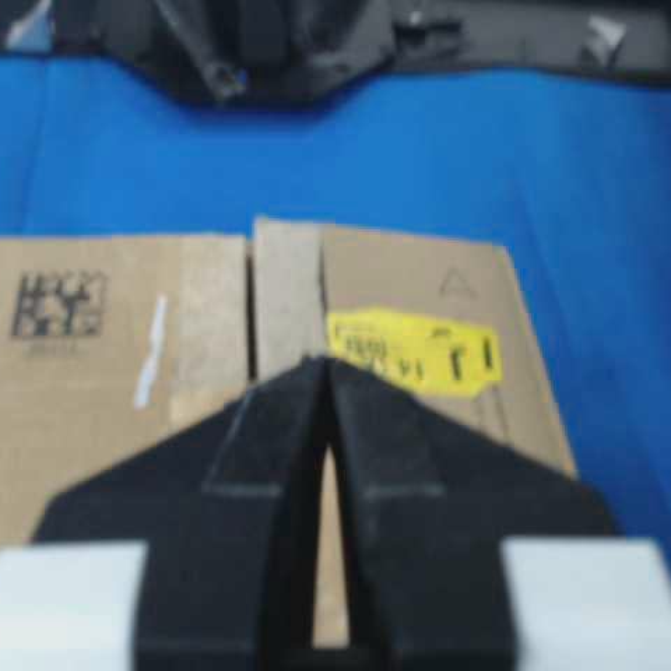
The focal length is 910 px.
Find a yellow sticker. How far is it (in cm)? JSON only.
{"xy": [427, 355], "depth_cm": 30.8}
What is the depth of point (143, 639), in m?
0.078
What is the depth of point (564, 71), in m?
0.644
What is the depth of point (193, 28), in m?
0.566
